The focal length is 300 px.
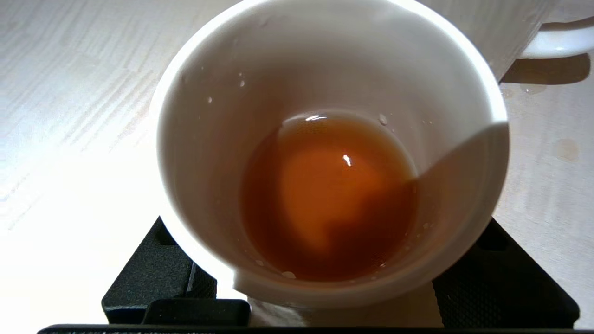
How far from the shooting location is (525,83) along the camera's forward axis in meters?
0.155

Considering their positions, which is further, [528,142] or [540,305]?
[528,142]

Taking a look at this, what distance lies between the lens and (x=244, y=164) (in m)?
0.108

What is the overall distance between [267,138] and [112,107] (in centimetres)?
15.6

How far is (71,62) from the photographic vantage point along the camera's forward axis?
0.230m

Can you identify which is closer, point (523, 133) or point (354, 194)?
point (354, 194)

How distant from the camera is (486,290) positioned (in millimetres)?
65

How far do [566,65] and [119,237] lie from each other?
0.262 meters

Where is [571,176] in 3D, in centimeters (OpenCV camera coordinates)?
(12.6, 0.4, 13.6)

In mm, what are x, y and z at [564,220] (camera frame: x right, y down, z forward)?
(118, 23, 131)

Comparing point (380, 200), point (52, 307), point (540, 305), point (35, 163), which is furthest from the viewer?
point (35, 163)

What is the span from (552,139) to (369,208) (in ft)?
0.353

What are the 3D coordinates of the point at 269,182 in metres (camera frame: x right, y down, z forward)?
(-0.011, 0.005, 0.114)

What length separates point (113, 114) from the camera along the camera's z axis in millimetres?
205

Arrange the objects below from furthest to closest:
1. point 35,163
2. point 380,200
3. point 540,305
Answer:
1. point 35,163
2. point 380,200
3. point 540,305

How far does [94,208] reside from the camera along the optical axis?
0.182 m

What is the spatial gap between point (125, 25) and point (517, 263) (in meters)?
0.281

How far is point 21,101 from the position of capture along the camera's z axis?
0.228m

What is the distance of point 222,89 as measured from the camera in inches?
3.23

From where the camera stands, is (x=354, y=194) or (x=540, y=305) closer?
(x=540, y=305)

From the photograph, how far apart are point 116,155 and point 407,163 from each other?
18.1 centimetres

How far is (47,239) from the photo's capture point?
0.585 feet

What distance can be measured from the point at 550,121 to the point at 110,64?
281 mm
